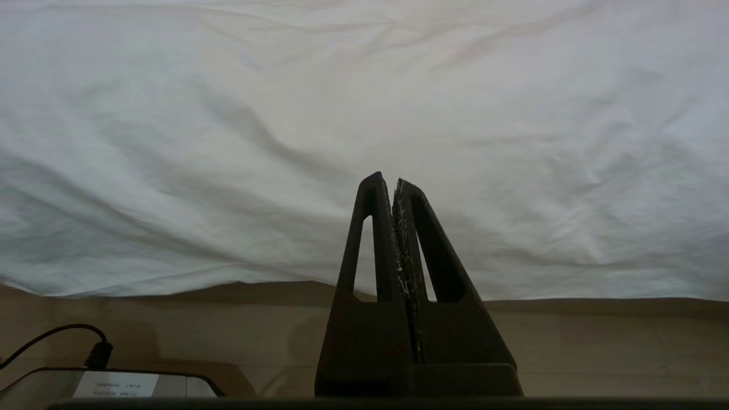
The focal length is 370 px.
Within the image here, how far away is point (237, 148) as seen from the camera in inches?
12.48

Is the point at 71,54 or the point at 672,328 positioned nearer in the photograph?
the point at 71,54

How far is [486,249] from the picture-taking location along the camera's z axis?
13.39 inches

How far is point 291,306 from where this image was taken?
0.786m

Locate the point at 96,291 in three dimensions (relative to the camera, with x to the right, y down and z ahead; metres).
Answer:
(-0.288, 0.089, 0.390)

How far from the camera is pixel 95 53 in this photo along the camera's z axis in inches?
12.63

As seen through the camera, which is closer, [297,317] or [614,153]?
[614,153]

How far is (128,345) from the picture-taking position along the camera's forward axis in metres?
0.729

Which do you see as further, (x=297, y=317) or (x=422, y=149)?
(x=297, y=317)

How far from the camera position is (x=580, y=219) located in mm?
345

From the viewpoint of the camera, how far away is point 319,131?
31.0 cm

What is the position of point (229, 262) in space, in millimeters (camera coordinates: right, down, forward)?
(-146, 58, 393)

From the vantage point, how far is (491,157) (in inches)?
12.16

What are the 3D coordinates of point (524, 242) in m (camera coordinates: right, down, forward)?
(0.147, 0.032, 0.340)

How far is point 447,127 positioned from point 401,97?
4.7 centimetres

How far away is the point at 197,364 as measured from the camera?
71.1cm

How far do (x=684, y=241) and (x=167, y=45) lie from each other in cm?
51.0

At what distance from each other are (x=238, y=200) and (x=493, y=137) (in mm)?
225

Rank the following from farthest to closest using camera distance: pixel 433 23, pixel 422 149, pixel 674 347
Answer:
pixel 674 347 → pixel 433 23 → pixel 422 149

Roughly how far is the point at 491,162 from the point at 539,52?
10.8 cm

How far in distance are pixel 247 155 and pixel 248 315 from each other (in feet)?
1.799

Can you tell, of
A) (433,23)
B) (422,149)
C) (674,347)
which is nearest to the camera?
(422,149)

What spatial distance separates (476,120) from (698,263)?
280mm
